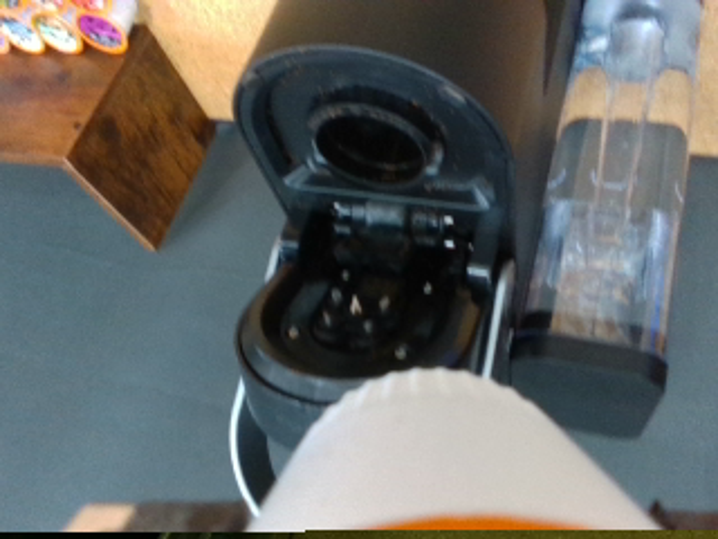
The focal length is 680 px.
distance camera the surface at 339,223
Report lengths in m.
0.335
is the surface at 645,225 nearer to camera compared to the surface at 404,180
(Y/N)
N
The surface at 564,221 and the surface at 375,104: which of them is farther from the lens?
surface at 564,221
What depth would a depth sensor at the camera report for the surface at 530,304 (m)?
0.371
